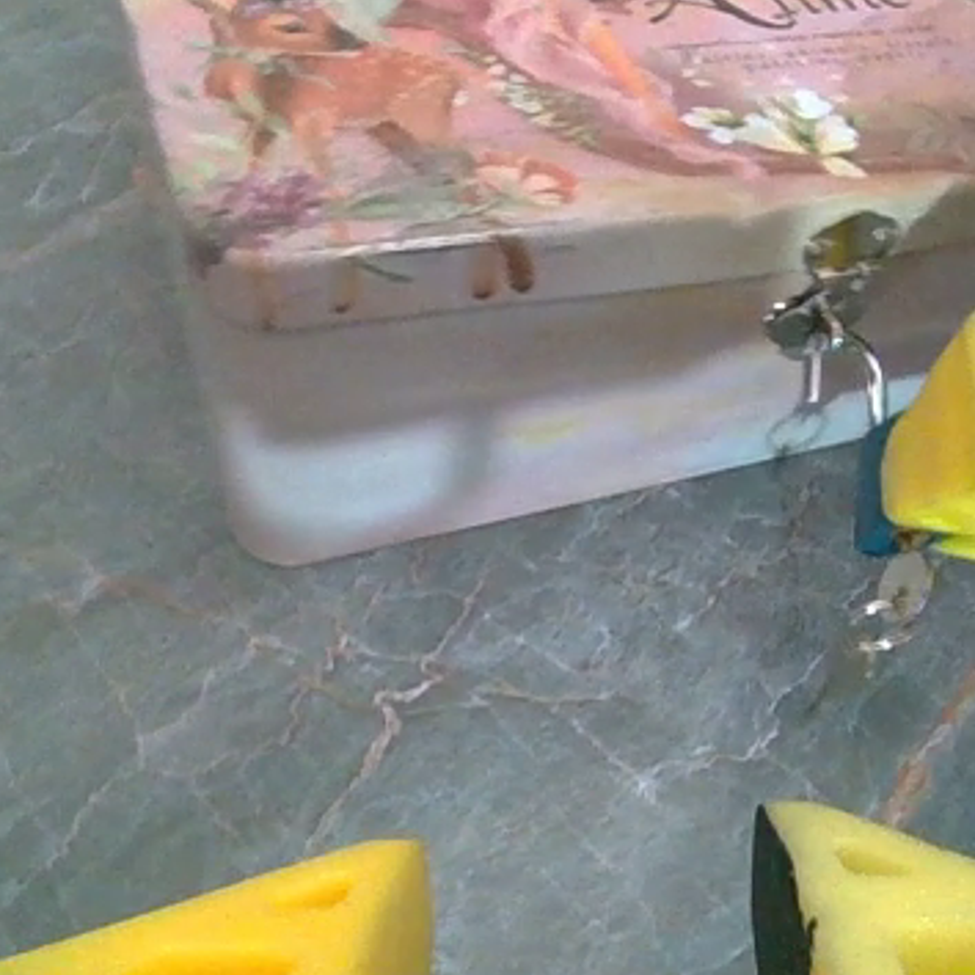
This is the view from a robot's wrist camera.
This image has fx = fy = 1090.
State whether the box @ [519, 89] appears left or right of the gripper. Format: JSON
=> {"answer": "left"}
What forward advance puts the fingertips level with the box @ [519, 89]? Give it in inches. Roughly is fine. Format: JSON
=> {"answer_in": 6}
